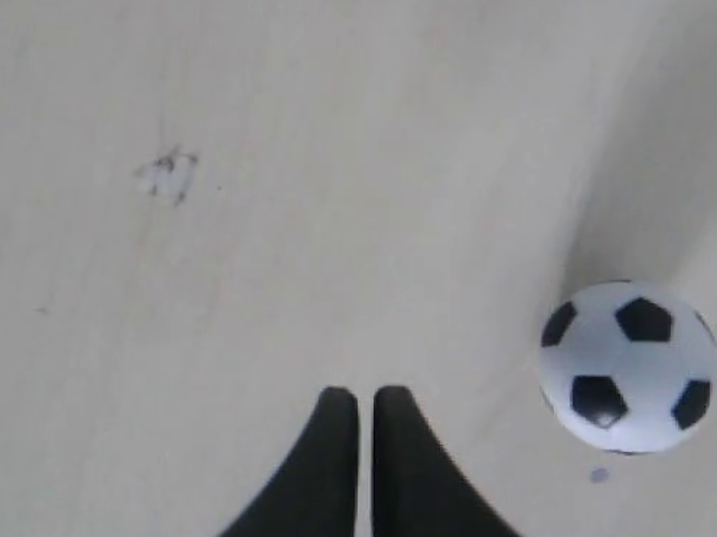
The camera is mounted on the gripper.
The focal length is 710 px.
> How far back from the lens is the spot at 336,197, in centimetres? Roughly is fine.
Roughly 15 cm
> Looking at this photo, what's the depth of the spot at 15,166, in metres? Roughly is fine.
Roughly 0.14 m
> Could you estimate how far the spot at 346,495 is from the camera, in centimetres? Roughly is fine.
Roughly 8 cm
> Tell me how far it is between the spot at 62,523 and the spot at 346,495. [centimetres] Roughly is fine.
Roughly 10 cm
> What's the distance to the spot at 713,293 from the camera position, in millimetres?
Roughly 169 mm
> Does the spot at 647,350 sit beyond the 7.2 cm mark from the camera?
Yes
